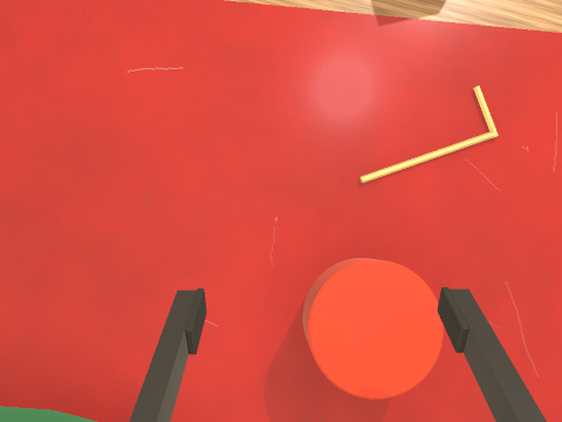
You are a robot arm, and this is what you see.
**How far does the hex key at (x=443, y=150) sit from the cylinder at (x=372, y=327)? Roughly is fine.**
3 inches.

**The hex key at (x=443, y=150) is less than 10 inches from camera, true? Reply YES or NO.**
YES.

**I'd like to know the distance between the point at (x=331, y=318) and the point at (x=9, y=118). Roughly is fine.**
6 inches.

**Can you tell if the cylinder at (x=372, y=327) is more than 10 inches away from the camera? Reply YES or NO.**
NO.

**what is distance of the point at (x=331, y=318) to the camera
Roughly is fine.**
6 inches.

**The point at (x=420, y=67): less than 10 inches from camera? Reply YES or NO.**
YES.

